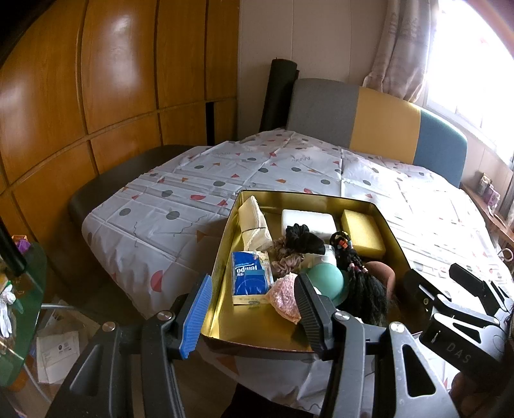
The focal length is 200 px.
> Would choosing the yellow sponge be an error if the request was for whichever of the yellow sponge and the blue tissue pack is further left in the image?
yes
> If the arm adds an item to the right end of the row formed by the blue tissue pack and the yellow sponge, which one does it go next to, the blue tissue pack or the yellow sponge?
the yellow sponge
